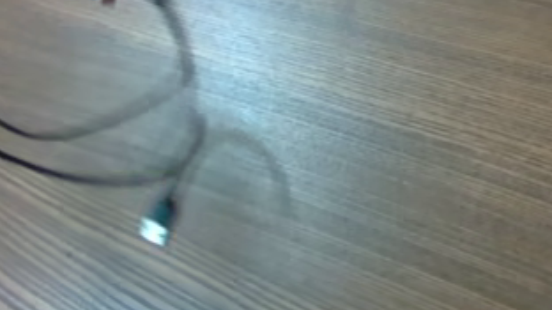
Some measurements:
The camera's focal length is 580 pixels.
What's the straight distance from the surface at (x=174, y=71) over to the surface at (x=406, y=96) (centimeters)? 17.5
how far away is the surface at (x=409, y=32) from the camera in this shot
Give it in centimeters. 36.8
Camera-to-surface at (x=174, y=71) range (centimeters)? 43.5
